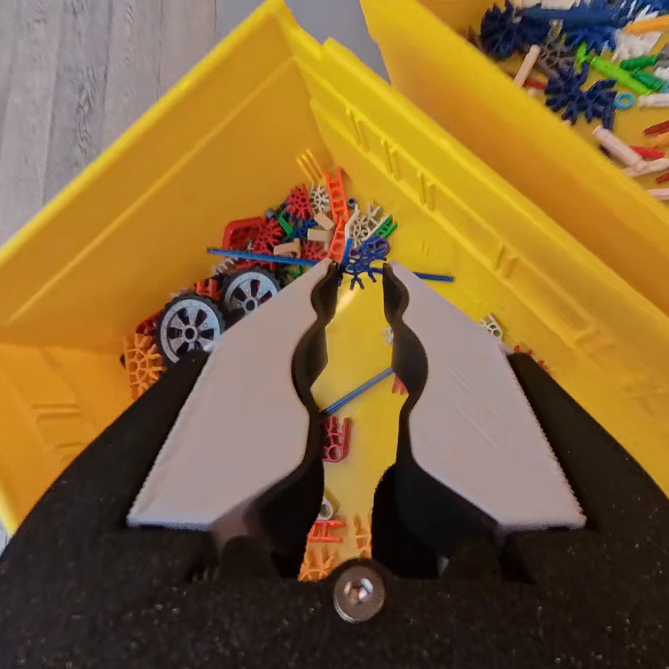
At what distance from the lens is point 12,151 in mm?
1309

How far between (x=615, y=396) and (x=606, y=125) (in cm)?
15.0

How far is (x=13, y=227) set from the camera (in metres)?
1.258

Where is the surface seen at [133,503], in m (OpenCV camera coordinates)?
(-0.029, 0.025, 0.070)

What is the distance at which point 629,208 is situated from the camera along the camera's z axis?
13.8 centimetres

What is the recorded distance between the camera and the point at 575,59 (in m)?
0.237

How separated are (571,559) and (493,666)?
0.065ft

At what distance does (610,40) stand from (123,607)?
316 millimetres

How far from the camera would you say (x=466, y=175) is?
155 mm

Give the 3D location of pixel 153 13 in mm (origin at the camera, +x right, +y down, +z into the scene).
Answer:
(-503, -919, 1255)

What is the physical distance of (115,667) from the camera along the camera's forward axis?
1.96 inches

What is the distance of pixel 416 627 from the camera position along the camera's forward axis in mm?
50

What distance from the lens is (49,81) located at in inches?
51.82

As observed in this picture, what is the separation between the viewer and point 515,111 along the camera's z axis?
153 mm

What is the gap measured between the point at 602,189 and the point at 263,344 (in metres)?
0.128

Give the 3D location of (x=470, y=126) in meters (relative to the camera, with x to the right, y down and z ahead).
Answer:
(0.063, -0.095, 0.191)
